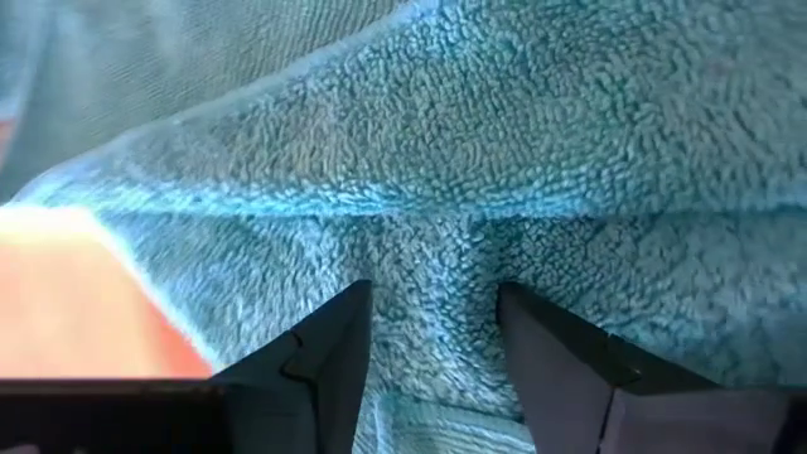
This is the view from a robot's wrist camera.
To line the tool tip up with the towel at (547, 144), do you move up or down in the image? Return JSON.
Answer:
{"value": "up"}
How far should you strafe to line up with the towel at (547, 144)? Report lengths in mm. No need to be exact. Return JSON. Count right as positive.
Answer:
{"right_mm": 22}
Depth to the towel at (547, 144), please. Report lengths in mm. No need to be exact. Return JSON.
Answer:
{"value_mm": 93}
